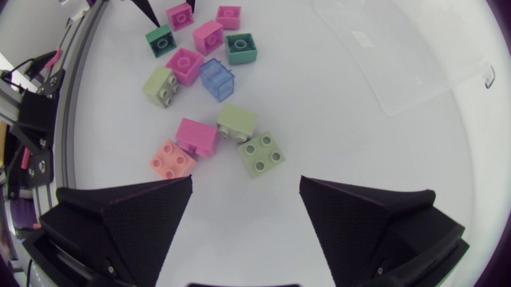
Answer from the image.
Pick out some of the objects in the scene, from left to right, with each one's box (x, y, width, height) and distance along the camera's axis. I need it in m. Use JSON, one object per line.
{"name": "light green toy block", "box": [143, 66, 37, 42], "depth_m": 0.153}
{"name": "pink toy block", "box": [149, 140, 47, 39], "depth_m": 0.146}
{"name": "pink toy block", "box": [165, 48, 39, 37], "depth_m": 0.180}
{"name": "pink toy block", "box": [166, 3, 28, 28], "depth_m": 0.195}
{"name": "pink toy block", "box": [176, 118, 44, 40], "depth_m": 0.141}
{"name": "pink toy block", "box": [193, 21, 31, 35], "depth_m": 0.184}
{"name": "translucent blue toy block", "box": [200, 58, 34, 44], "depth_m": 0.160}
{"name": "pink toy block", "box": [216, 6, 25, 23], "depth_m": 0.203}
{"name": "light green toy block", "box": [217, 104, 41, 39], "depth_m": 0.150}
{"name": "light green toy block", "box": [224, 33, 34, 32], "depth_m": 0.185}
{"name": "light green toy block", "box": [238, 132, 47, 45], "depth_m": 0.154}

